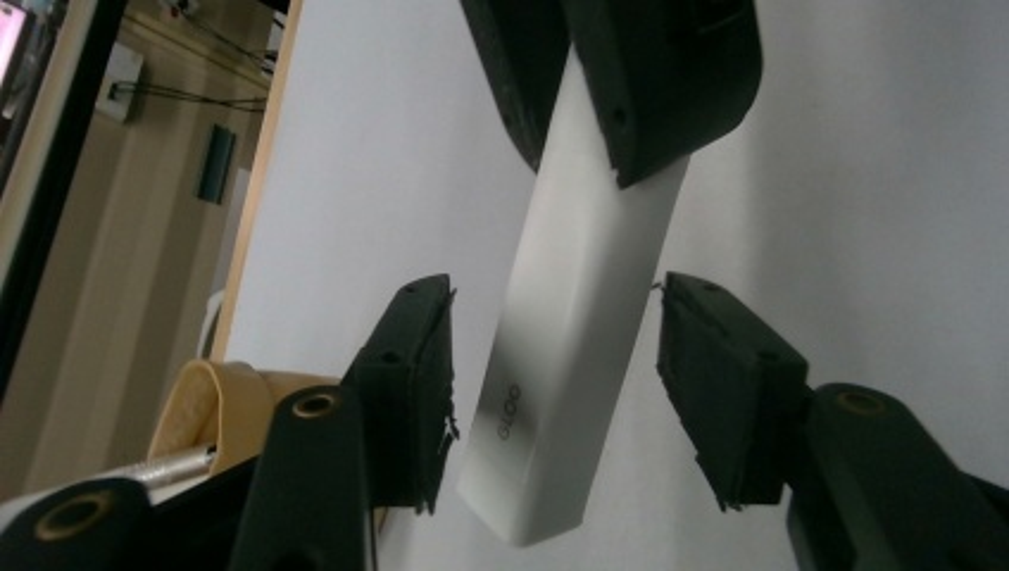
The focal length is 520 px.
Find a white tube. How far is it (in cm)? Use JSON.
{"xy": [593, 236], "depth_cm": 8.0}
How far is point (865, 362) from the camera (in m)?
0.121
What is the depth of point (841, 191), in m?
0.132
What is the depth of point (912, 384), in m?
0.114
